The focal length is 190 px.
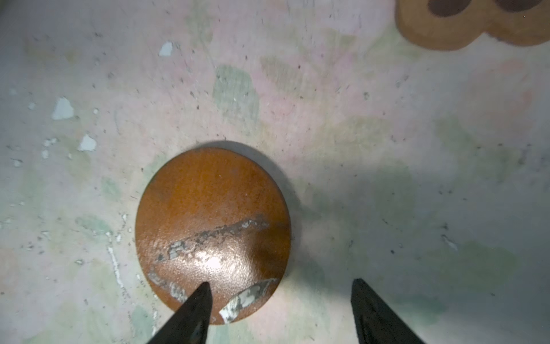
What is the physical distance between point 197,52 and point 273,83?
0.213 ft

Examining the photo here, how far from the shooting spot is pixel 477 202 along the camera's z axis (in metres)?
0.116

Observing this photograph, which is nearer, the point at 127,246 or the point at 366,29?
the point at 366,29

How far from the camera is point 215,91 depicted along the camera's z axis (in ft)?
0.475

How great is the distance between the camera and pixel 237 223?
0.128 m

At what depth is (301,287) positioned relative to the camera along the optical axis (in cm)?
13.4

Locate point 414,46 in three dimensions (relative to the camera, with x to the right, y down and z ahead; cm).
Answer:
(8.7, -7.8, 12.3)

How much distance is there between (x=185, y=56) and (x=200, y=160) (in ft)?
0.265

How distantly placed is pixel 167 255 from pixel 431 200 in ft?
0.583

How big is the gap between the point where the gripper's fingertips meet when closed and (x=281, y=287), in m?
0.046

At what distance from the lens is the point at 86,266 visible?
161 millimetres

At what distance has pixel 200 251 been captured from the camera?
0.430 ft

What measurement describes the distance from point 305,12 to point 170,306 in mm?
215

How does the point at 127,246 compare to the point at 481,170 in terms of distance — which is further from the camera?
the point at 127,246

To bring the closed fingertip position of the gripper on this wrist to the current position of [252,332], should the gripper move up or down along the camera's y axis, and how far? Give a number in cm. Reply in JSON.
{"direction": "down", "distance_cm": 5.3}

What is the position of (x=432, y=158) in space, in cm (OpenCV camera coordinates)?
(9.7, -1.1, 12.0)

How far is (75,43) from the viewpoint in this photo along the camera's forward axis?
0.166m

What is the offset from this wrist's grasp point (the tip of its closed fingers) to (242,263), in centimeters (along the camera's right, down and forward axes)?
(-2.3, 0.2, 3.3)

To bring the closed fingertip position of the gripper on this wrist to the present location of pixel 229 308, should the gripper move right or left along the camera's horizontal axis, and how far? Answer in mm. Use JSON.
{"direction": "left", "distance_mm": 33}

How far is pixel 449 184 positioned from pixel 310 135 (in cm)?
8.9

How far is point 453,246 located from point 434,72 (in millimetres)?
101

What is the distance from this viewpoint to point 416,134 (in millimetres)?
122

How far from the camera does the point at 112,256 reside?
6.20 inches

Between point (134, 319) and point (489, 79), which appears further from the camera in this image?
point (134, 319)

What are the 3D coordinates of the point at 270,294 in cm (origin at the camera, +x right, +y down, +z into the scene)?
(-0.4, 7.2, 12.7)
